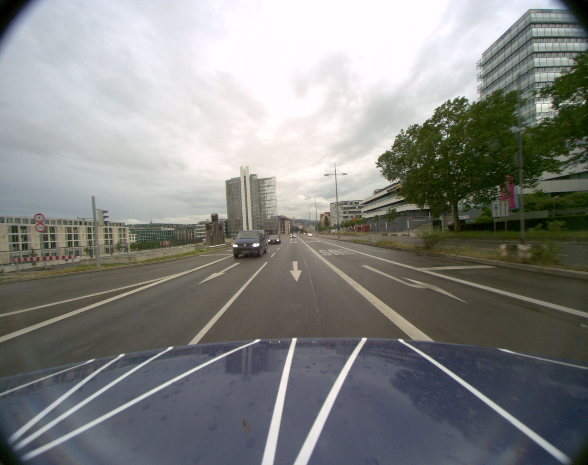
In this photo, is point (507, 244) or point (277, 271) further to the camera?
point (507, 244)

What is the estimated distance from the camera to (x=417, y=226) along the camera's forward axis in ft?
228

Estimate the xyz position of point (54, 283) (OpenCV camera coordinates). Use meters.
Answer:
(-10.28, 2.08, 8.80)

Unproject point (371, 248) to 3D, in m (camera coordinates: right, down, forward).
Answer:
(7.60, 1.40, 20.57)

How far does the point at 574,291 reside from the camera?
5.55 m

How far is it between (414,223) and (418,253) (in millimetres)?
64321

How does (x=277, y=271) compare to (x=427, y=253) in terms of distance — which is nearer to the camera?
(x=277, y=271)

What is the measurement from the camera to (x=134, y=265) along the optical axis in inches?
497

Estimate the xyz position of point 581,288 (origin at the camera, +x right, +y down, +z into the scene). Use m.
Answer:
(7.61, 1.41, 5.48)

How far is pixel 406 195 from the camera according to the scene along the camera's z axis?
30.7m

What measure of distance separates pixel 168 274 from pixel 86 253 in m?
15.5

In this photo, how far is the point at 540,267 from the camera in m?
6.90

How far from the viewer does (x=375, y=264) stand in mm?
11547

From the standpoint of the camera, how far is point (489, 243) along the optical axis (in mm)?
20502

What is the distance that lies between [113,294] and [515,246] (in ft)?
89.8

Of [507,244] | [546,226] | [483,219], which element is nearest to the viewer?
[507,244]

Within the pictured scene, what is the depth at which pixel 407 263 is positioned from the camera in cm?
1145

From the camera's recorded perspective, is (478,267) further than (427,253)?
No

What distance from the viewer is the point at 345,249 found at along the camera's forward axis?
21891mm

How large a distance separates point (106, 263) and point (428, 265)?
19.3 metres

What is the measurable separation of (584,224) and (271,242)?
107ft

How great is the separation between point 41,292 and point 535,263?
16.7m

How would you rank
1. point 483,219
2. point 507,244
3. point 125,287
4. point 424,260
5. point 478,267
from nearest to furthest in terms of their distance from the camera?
point 125,287 < point 478,267 < point 424,260 < point 507,244 < point 483,219
